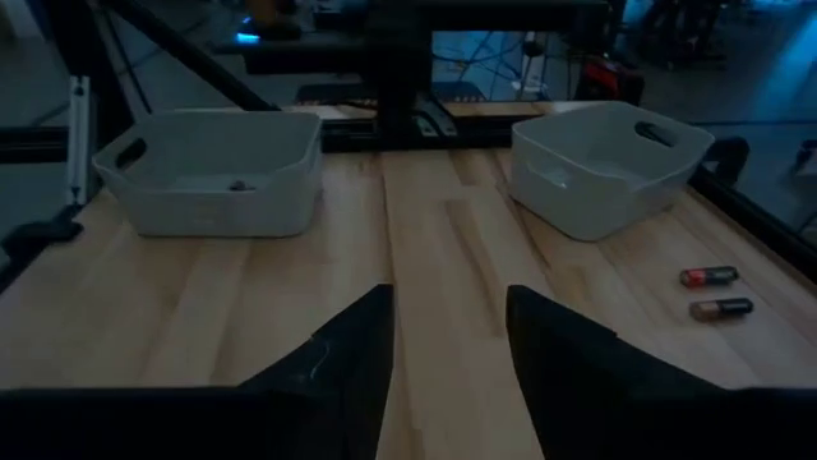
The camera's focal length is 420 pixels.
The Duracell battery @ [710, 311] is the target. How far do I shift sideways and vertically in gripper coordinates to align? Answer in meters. right 0.24 m and down 0.12 m
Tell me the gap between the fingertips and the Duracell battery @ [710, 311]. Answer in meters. 0.33 m
